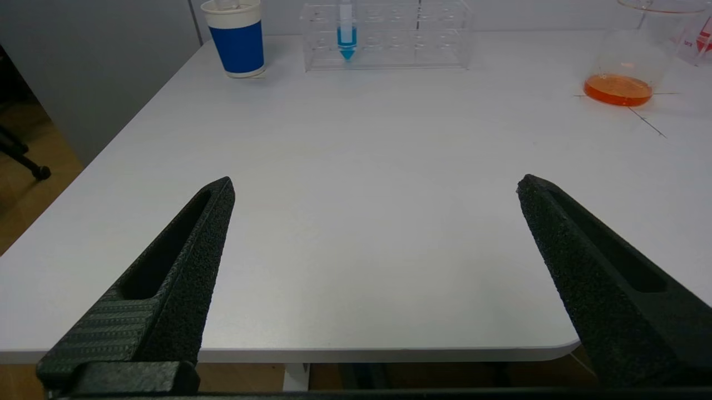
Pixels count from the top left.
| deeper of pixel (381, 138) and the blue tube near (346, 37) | the blue tube near (346, 37) |
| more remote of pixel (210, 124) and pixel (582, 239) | pixel (210, 124) |
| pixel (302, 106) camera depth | 0.447 meters |
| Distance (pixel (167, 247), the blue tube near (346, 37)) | 0.499 meters |
